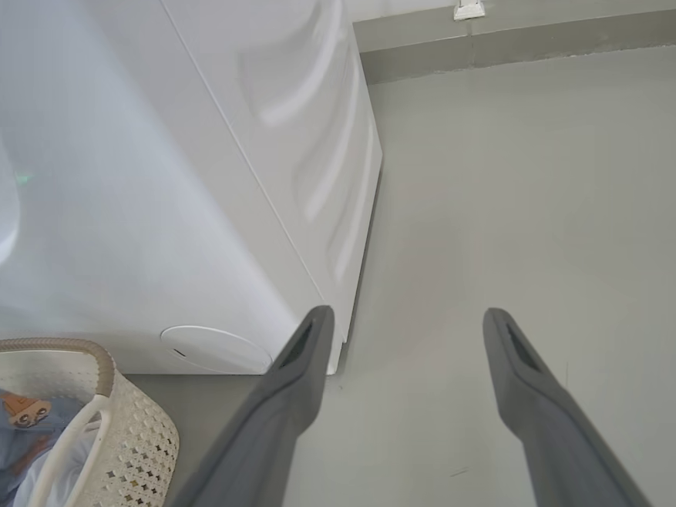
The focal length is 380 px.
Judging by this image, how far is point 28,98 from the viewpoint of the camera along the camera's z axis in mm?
198

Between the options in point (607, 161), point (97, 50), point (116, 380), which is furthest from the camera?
point (607, 161)

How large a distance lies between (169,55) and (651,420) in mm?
441

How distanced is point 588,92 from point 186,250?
0.726m

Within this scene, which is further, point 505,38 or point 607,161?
point 505,38

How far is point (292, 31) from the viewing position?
13.18 inches

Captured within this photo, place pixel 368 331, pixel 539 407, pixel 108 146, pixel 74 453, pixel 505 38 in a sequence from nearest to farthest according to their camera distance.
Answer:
1. pixel 539 407
2. pixel 108 146
3. pixel 74 453
4. pixel 368 331
5. pixel 505 38

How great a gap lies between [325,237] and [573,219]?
328 millimetres

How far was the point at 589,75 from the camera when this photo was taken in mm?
671

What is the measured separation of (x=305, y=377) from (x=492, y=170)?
57.2 centimetres

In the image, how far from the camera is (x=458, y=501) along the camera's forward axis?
12.10 inches

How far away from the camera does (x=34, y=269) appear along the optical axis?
0.327 m

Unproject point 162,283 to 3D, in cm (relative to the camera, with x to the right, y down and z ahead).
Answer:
(-13.2, 2.3, 31.2)

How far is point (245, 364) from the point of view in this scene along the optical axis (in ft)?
1.338

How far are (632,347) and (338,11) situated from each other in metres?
0.494

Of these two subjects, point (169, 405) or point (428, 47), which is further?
point (428, 47)

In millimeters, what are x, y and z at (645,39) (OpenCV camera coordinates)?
(610, -431, 669)

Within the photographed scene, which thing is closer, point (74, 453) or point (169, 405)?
point (74, 453)

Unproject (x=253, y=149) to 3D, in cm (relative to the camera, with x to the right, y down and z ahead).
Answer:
(-5.7, -7.0, 27.1)

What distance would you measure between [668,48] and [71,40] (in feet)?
3.164

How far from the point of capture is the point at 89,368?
0.405 metres

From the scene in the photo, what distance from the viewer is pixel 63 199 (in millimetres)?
253

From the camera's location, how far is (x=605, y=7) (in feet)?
2.282
